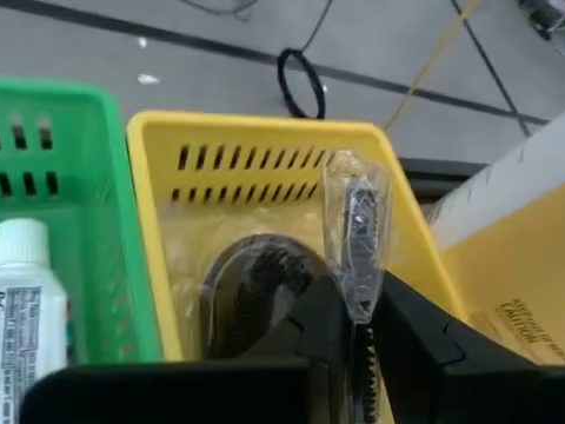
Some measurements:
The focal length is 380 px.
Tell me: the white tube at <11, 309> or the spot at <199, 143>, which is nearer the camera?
the white tube at <11, 309>
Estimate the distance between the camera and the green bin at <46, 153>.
14.2cm
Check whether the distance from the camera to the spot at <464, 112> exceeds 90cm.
yes
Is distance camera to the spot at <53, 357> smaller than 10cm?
no
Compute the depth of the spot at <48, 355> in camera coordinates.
12.8cm
